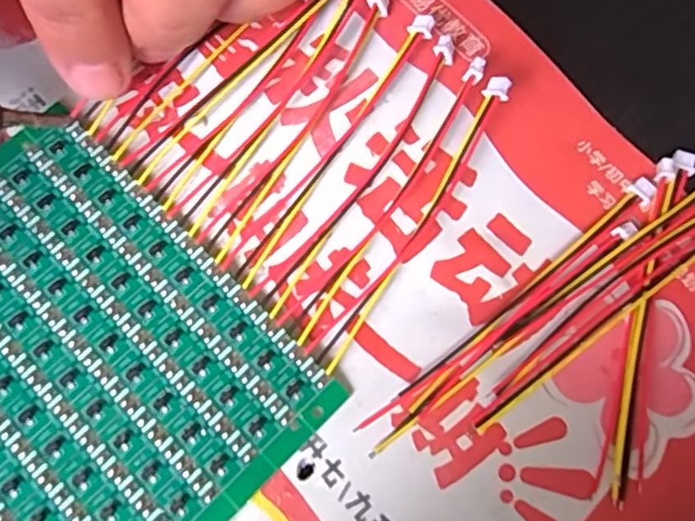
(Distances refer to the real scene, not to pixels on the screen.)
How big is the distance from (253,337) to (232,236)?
0.023 metres

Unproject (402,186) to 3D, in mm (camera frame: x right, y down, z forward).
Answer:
(12, -16, 142)

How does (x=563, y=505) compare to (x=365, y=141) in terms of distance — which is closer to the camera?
(x=563, y=505)

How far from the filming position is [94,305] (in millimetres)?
141

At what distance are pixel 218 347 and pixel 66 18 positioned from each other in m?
0.070

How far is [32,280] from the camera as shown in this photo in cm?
14.3

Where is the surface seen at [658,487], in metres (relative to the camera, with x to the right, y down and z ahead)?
(0.060, 0.044, 0.119)

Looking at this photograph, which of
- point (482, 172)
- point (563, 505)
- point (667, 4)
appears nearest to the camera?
point (563, 505)

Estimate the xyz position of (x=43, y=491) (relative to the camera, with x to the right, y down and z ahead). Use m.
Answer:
(-0.058, 0.045, 0.131)

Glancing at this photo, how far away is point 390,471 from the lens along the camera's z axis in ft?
0.410

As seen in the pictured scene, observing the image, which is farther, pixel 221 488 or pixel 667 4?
pixel 667 4

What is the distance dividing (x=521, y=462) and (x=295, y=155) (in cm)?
8.0

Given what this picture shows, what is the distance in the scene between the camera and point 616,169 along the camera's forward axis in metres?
0.141

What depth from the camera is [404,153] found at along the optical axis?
0.143m

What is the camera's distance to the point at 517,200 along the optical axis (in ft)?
0.465

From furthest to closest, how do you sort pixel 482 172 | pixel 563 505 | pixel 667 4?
pixel 667 4 → pixel 482 172 → pixel 563 505

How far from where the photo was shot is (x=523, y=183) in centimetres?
14.2

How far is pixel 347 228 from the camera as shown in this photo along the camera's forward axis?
141 millimetres

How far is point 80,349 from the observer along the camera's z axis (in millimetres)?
138

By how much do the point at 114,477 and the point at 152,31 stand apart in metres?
0.088

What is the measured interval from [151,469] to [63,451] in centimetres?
1.8

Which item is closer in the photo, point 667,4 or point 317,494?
point 317,494
